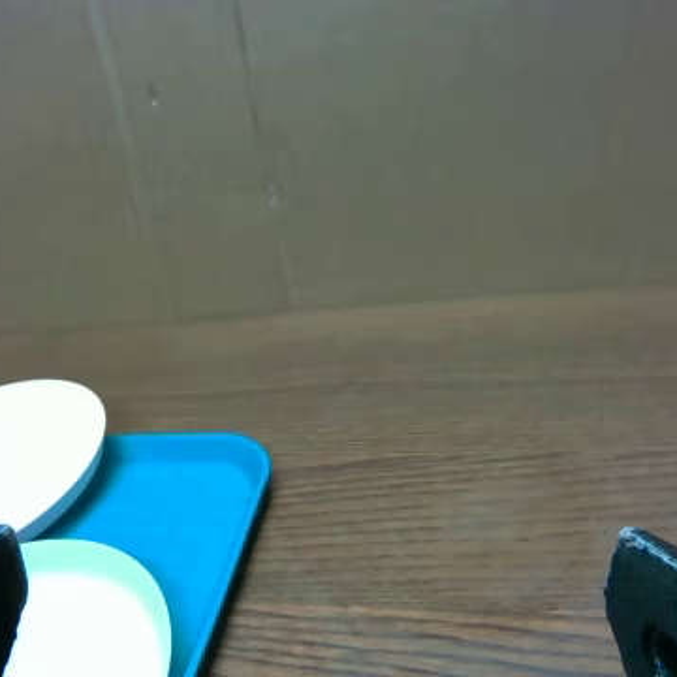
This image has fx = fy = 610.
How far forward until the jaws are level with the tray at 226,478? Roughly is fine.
Approximately 25 cm.
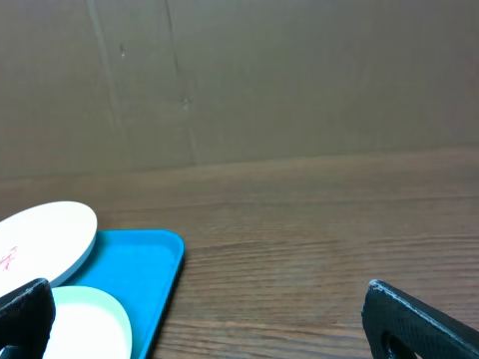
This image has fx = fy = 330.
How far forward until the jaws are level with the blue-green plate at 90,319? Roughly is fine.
Approximately 16 cm.
